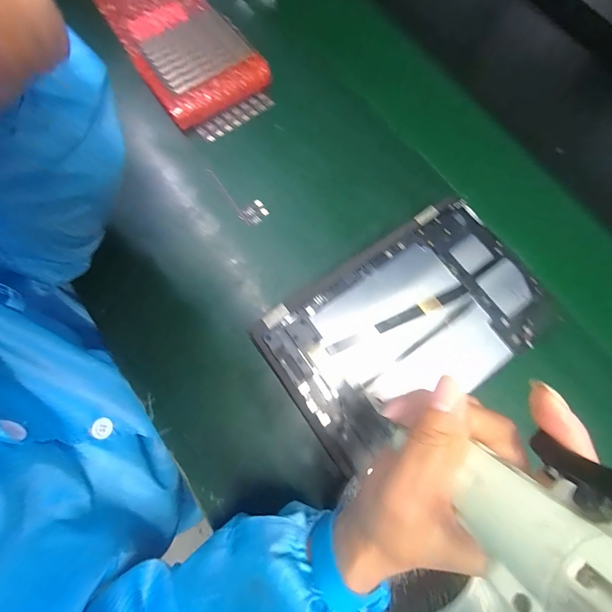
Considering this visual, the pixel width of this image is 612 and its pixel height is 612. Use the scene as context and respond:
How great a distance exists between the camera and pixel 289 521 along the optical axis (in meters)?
0.196

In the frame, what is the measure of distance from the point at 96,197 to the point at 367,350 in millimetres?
236

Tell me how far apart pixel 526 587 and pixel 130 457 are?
13.82 inches

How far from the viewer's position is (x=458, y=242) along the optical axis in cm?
30.7

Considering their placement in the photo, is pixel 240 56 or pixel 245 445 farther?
pixel 240 56

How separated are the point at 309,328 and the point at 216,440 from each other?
0.132 metres

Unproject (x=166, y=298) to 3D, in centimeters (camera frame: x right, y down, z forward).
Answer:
(-14.4, -0.7, 32.7)

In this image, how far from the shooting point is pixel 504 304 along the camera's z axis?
292 millimetres

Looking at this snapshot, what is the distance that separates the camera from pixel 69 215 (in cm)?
21.8

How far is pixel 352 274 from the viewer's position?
0.989 ft

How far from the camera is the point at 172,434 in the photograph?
286 mm

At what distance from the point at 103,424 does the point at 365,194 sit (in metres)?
0.360

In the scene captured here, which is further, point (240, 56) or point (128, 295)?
point (240, 56)

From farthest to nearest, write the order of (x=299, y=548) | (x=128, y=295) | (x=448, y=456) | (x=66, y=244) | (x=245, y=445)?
(x=128, y=295) → (x=245, y=445) → (x=66, y=244) → (x=299, y=548) → (x=448, y=456)

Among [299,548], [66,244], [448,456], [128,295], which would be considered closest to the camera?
[448,456]

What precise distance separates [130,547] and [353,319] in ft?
0.908

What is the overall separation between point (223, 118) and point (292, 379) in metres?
0.307

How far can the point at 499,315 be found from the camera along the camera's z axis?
0.290 meters

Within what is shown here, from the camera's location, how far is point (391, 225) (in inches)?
12.70

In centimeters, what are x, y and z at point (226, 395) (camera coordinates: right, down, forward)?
(-7.4, 8.4, 29.5)

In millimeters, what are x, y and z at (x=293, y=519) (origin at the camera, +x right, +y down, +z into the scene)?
(-8, 133, 197)

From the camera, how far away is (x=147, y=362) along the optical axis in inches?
11.88

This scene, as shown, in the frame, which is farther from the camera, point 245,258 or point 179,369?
point 245,258
